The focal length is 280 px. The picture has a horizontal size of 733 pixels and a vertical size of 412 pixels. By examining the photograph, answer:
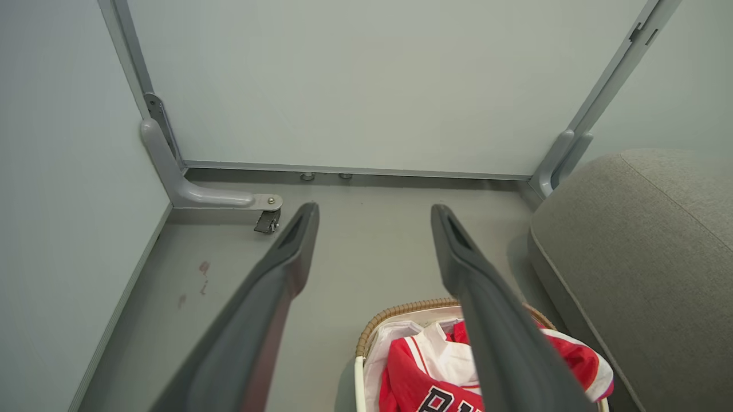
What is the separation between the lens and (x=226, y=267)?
0.551 m

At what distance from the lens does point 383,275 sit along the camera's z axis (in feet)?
1.948

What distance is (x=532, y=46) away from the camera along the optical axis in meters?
0.566

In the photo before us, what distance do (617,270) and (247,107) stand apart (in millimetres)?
712

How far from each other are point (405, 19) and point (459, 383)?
0.584 metres

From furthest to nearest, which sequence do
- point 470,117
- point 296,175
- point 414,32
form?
point 296,175, point 470,117, point 414,32

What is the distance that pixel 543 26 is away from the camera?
0.542 metres

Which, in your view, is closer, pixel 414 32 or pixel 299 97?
pixel 414 32

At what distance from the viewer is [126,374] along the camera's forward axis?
1.306 feet

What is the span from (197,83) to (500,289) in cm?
62.5

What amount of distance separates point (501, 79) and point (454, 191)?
33.6 centimetres

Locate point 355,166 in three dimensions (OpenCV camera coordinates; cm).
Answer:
(-3.0, -7.8, 71.5)

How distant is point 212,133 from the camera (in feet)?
1.961

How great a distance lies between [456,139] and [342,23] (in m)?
0.381

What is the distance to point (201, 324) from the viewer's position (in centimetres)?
46.7

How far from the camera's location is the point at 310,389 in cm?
42.5

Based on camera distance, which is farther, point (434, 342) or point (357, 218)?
point (357, 218)

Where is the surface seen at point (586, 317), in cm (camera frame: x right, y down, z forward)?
(37.1, 20.6, 45.7)

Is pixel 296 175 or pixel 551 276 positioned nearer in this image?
pixel 551 276

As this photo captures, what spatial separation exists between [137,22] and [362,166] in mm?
509

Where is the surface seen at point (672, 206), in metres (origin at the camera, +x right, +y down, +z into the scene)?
(0.430, 0.014, 0.372)

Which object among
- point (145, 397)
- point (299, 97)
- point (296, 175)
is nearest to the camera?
point (145, 397)

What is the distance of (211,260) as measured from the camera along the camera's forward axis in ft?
1.828
